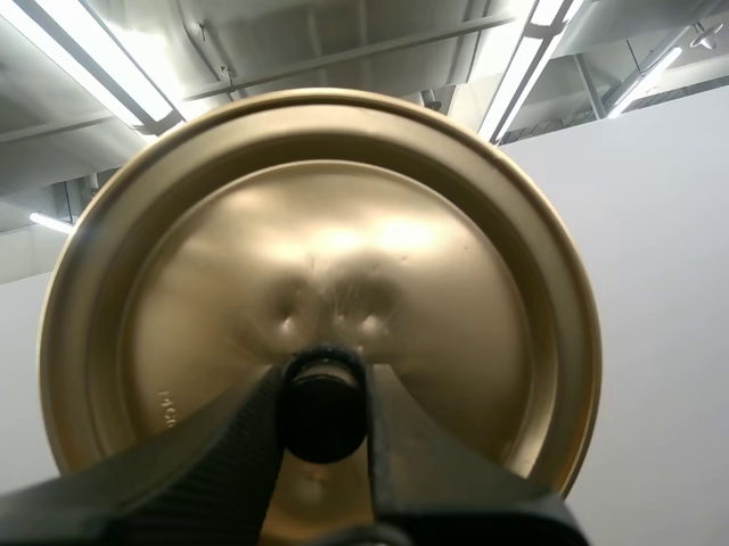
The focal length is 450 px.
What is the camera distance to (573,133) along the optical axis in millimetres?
546

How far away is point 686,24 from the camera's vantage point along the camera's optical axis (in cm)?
322.0

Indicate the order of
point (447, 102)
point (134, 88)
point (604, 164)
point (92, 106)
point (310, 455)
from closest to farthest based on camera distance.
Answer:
point (310, 455), point (604, 164), point (134, 88), point (92, 106), point (447, 102)

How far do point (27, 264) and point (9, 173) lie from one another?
104.7cm

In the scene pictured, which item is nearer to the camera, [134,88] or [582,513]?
[582,513]

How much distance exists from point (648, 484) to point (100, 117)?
314.4cm

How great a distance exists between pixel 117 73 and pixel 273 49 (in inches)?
30.43

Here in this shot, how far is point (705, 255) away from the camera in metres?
0.509

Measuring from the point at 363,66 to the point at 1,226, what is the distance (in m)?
3.369

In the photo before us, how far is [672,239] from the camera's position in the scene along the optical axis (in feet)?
1.686

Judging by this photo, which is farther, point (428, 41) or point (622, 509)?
point (428, 41)

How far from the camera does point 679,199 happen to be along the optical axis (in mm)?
524

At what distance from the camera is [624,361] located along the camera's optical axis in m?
0.488

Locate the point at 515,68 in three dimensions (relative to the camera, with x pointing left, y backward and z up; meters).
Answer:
(-0.962, -2.965, 1.372)

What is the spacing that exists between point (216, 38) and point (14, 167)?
185.5 cm

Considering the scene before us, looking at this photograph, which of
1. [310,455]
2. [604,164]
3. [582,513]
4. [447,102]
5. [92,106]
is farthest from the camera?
[447,102]

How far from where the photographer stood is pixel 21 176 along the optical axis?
305.8 centimetres

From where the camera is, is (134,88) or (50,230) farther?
(50,230)

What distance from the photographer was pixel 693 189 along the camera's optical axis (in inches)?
20.76

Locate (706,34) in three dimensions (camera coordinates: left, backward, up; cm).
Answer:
(-274.9, -361.9, 195.8)

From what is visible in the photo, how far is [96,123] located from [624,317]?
3108 millimetres

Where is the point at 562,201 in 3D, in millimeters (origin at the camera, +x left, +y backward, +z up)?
(-225, -525, 84)

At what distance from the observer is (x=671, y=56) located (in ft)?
12.554
